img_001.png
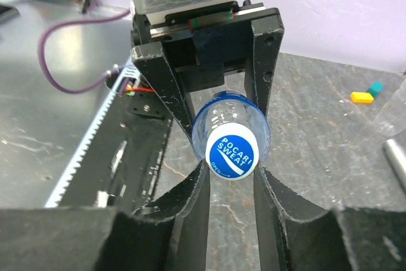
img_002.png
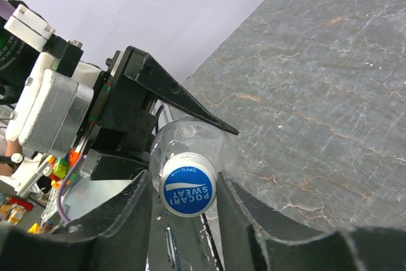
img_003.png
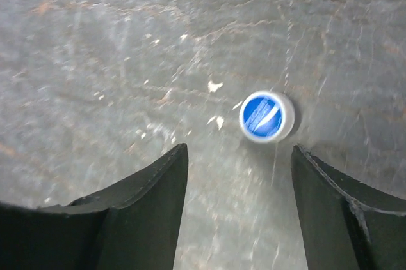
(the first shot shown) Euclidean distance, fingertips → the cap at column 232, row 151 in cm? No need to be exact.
2 centimetres

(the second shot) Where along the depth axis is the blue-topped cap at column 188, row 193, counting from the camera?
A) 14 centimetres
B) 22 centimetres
A

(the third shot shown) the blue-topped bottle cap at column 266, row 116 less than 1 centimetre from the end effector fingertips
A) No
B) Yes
A

